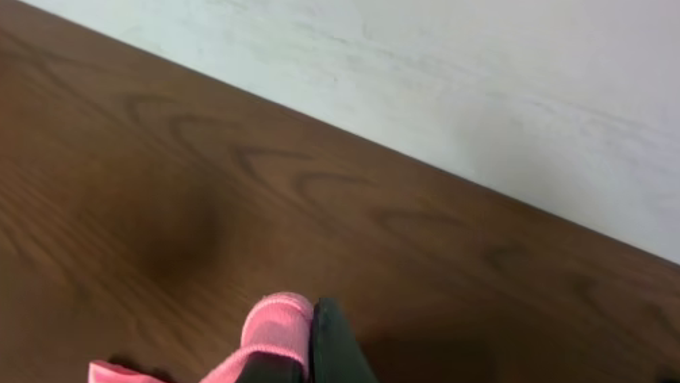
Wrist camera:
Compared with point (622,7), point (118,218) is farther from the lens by 15 centimetres.
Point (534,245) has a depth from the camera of 52 centimetres.
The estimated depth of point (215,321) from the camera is 44 centimetres.
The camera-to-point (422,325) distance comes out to 46 centimetres.
